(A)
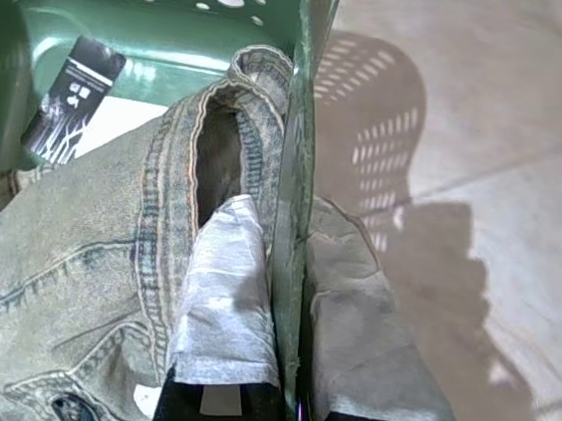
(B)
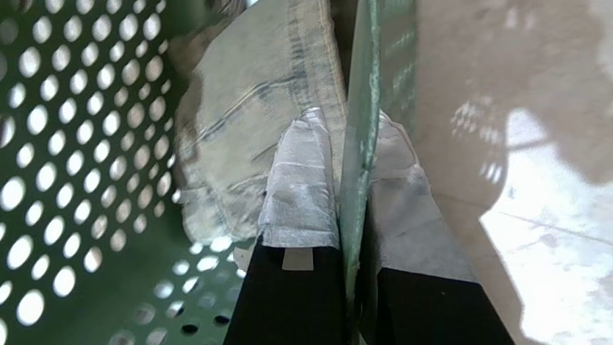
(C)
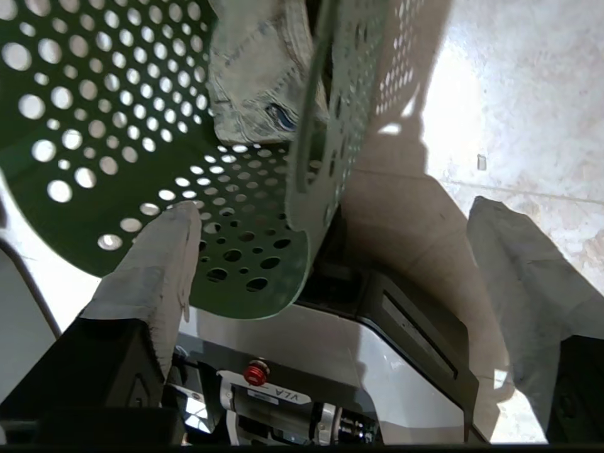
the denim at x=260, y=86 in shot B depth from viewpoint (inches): 9.7
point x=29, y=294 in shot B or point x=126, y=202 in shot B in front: point x=29, y=294 in shot B
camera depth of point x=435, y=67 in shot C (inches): 19.0
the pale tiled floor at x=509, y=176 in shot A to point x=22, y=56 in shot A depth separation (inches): 6.9
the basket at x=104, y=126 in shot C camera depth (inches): 16.1
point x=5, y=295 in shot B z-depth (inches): 9.1
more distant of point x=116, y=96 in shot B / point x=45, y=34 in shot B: point x=116, y=96 in shot B
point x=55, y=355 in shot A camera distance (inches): 10.1
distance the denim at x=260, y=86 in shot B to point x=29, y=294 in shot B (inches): 6.2
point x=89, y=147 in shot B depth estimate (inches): 10.7
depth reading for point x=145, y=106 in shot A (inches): 15.5
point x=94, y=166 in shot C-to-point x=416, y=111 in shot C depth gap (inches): 4.4
